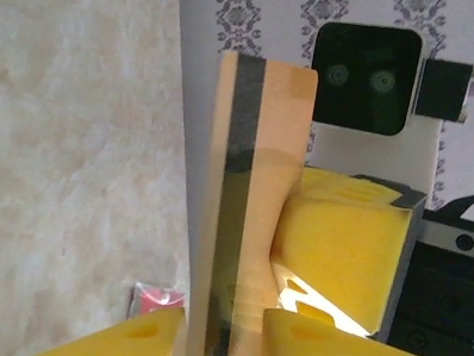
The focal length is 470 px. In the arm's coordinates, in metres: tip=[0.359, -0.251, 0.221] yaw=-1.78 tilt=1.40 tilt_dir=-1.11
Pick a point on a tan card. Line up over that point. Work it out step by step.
Tan card: pixel (259, 144)
Where the gripper would land: left of the picture
Offset right in the picture: about -0.016 m (measured parallel to the ground, though from here the point appears right of the landing spot)
Offset up in the picture: about 0.035 m
Picture right, in the arm's axes = (cos(yaw), sin(yaw)) = (cos(-1.78), sin(-1.78)) = (-0.208, -0.978)
Picture up, in the arm's axes = (-sin(yaw), cos(yaw)) = (0.978, -0.208)
Move = offset right * picture right + offset up * picture up = -0.016 * (-0.208, -0.978) + 0.035 * (0.978, -0.208) = (0.038, 0.008) m
New position = tip + move = (0.359, -0.251) + (0.038, 0.008) = (0.397, -0.243) m
Length of the move = sqrt(0.038^2 + 0.008^2) = 0.039 m
Lined up before moving (within 0.02 m)? 0.039 >= 0.02, so no
